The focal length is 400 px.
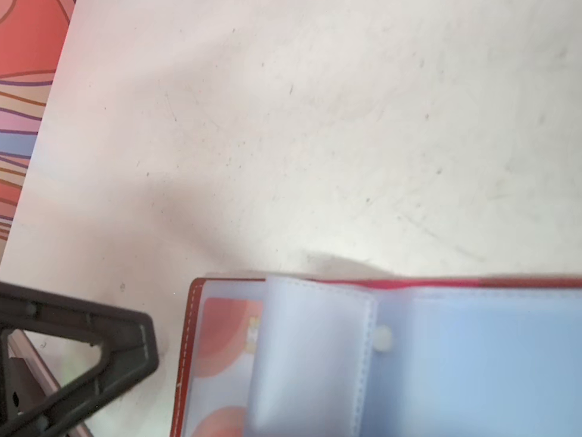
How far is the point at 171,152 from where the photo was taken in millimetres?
207

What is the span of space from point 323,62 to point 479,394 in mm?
112

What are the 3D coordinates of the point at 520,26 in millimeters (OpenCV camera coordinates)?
(53, -43, 116)

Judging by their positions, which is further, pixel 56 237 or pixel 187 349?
pixel 56 237

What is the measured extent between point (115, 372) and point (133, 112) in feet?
0.640

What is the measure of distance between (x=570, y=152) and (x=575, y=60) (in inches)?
0.80

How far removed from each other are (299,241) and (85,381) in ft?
0.255

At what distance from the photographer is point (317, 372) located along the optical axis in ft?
0.329

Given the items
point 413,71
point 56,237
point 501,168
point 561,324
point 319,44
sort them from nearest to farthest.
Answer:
point 561,324 → point 501,168 → point 413,71 → point 319,44 → point 56,237

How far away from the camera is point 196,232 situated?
0.575 feet

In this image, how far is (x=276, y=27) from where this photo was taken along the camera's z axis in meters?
0.179

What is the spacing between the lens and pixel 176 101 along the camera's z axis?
0.218 metres

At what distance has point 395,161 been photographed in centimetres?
12.5

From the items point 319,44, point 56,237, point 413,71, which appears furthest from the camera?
point 56,237

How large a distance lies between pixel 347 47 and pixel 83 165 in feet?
0.749

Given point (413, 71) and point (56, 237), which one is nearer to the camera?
point (413, 71)

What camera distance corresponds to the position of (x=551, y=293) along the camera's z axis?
89 millimetres

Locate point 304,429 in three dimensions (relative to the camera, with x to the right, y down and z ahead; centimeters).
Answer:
(0.3, 4.8, 9.7)

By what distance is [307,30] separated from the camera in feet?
0.542

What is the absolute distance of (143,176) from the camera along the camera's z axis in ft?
0.728

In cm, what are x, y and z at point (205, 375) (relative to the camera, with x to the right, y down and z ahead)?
(-3.0, 5.1, 13.2)

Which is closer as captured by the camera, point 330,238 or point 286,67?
point 330,238

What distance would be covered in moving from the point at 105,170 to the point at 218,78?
0.115 m
